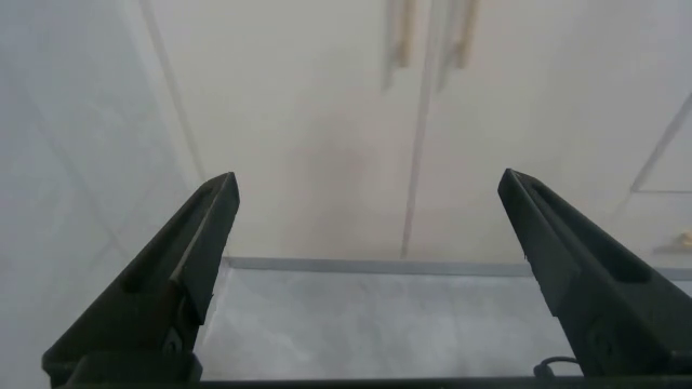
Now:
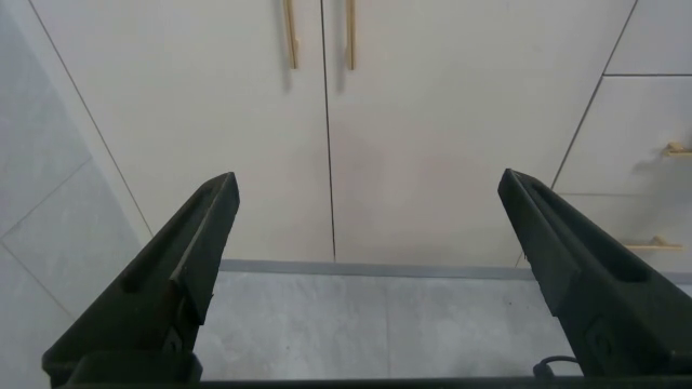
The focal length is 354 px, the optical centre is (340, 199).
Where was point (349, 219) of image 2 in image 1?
[425, 218]
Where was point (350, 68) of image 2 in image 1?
[456, 68]
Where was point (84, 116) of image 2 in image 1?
[175, 115]
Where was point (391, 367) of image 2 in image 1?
[466, 365]
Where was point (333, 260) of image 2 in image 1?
[401, 260]
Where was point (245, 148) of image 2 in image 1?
[335, 147]
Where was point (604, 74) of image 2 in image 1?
out of view
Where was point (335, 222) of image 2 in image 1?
[411, 221]
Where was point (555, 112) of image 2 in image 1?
[648, 111]
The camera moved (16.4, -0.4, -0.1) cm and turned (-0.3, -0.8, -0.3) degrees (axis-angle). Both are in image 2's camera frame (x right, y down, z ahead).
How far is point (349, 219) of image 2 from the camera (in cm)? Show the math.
Same point in image 1: (425, 218)
Lens distortion: small
Corrected for the turn = (425, 218) rotated by (0.3, 0.8, 0.3) degrees = (430, 217)
Parallax in x = 430 − 349 = 81 px
Pixels from centre = 430 − 340 = 90 px
Depth = (focal length × move right − pixels from centre × move ahead) / parallax = (354 × 16.4 − 90 × (-0.1)) / 81 = (5805.6 − (-9)) / 81 = 5814.6 / 81 = 71.8 cm
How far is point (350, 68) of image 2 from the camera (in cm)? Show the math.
Same point in image 1: (456, 68)
Lens distortion: small
Corrected for the turn = (456, 68) rotated by (0.3, 0.8, 0.3) degrees = (462, 66)
Parallax in x = 462 − 350 = 112 px
Pixels from centre = 462 − 340 = 122 px
Depth = (focal length × move right − pixels from centre × move ahead) / parallax = (354 × 16.4 − 122 × (-0.1)) / 112 = (5805.6 − (-12.2)) / 112 = 5817.8 / 112 = 51.9 cm
